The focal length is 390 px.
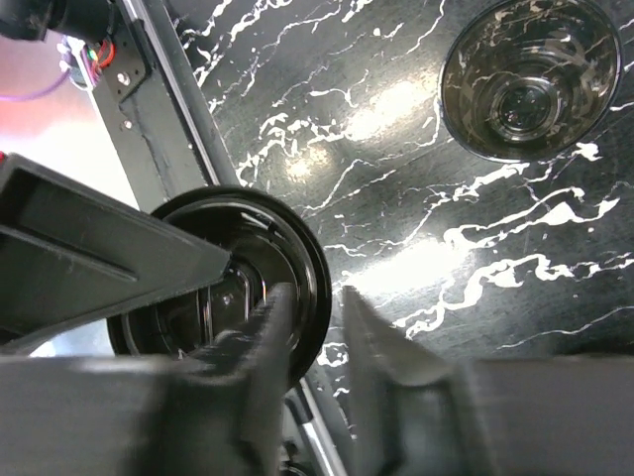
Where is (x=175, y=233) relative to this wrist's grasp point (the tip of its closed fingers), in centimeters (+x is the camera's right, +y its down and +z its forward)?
(-5.5, -2.3, 0.3)

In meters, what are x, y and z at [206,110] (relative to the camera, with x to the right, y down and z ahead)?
(-0.129, -0.148, 0.435)

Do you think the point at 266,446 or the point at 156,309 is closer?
the point at 266,446

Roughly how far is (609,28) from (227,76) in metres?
0.335

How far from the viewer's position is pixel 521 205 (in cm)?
29.7

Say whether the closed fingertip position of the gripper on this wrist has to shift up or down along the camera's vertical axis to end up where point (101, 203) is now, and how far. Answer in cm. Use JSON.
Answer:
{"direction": "up", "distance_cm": 3.3}

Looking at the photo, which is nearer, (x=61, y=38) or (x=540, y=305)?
(x=540, y=305)

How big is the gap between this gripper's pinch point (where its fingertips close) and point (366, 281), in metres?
0.224

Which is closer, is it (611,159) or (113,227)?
(113,227)

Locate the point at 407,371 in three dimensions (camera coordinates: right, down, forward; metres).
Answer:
(0.016, 0.023, 0.069)

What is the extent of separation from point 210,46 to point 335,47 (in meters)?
0.154

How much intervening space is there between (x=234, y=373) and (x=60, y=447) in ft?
0.129

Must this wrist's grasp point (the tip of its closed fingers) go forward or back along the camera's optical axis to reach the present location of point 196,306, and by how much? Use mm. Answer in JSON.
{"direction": "forward", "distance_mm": 20}

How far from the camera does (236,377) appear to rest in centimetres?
6.5

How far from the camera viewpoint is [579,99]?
271 mm

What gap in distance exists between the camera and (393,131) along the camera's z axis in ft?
1.106

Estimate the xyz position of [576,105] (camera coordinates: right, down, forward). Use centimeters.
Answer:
(18.1, -9.7, 27.3)

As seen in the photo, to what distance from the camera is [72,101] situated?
1.781 ft

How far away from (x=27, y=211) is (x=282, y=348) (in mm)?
103

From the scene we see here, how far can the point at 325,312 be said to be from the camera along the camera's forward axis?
155 millimetres

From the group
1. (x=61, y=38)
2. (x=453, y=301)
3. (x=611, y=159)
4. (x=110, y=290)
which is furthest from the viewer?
(x=61, y=38)

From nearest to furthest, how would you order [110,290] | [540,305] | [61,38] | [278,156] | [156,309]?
1. [110,290]
2. [156,309]
3. [540,305]
4. [278,156]
5. [61,38]

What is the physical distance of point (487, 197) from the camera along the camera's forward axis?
0.308 meters

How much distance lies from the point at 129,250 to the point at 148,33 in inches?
16.70

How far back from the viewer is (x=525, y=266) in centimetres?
30.1

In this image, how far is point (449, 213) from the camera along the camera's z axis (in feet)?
1.062

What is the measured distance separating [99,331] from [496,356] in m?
0.493
